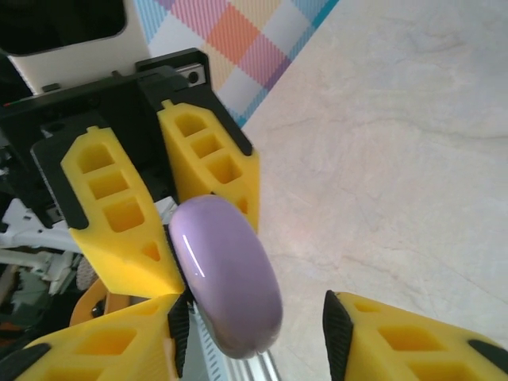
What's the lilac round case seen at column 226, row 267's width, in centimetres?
2.3 centimetres
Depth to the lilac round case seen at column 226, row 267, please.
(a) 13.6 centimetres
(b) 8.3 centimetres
b
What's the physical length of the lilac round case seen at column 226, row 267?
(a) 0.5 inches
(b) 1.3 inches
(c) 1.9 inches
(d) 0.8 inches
c
